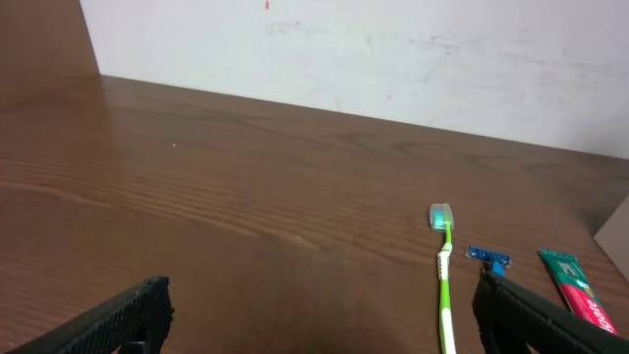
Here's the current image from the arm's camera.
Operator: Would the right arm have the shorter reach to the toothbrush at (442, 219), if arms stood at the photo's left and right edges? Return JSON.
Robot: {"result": "yes"}
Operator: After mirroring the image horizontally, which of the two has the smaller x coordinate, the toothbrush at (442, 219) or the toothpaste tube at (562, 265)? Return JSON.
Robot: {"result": "the toothpaste tube"}
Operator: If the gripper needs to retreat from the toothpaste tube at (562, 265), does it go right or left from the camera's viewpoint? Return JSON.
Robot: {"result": "left"}
